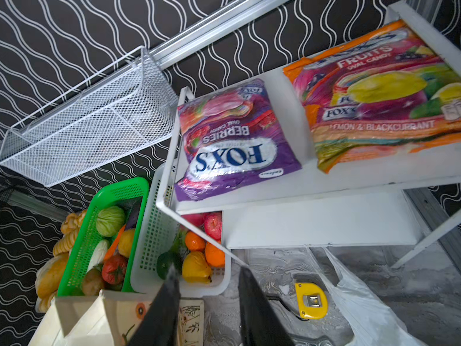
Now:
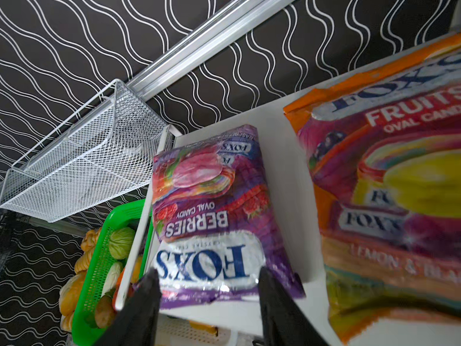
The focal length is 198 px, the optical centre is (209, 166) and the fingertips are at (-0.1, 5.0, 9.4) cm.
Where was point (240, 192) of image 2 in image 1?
[257, 115]
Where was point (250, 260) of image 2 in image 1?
[266, 152]
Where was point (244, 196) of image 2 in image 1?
[260, 117]
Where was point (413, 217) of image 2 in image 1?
[361, 104]
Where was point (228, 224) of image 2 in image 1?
[249, 133]
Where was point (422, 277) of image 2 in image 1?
[365, 130]
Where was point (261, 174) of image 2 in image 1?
[270, 104]
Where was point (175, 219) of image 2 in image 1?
[209, 133]
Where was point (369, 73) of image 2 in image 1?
[339, 47]
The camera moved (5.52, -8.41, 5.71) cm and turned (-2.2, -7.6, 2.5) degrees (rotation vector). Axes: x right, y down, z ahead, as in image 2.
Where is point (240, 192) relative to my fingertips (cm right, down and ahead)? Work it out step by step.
In image 1: (257, 115)
Lens distortion: small
Corrected for the turn = (257, 115) rotated by (2.2, 7.6, -2.5) degrees = (284, 102)
Disparity in y = 102 − 192 = -90 px
Pixels from centre = 102 − 166 = -64 px
Depth = (focal length × move down − pixels from centre × move ahead) / disparity = (198 × (-8.41) − (-64) × 5.71) / (-90) = (-1665.18 − (-365.44)) / (-90) = -1299.74 / (-90) = 14.4 cm
Right of the camera = (x − centre x) × depth / focal length = (240 − 209) × 14.4 / 198 = 2.3 cm
Down from the camera = (y − centre y) × depth / focal length = (192 − 166) × 14.4 / 198 = 1.9 cm
Offset = (right, down, depth) − fingertips = (2.3, 1.9, 14.4) − (-0.1, 5.0, 9.4) = (2.4, -3.1, 5.0) cm
Between the fingers? no
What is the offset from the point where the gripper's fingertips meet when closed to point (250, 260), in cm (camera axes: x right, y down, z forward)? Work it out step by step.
In image 1: (266, 152)
Lens distortion: small
Corrected for the turn = (266, 152) rotated by (2.2, 7.6, -2.5) degrees = (295, 140)
Disparity in y = 140 − 260 = -120 px
Pixels from centre = 140 − 166 = -26 px
Depth = (focal length × move down − pixels from centre × move ahead) / disparity = (198 × (-8.41) − (-26) × 5.71) / (-120) = (-1665.18 − (-148.46)) / (-120) = -1516.72 / (-120) = 12.6 cm
Right of the camera ≈ 2.7 cm
Down from the camera ≈ 5.7 cm
Offset = (right, down, depth) − fingertips = (2.7, 5.7, 12.6) − (-0.1, 5.0, 9.4) = (2.8, 0.7, 3.2) cm
Between the fingers? no
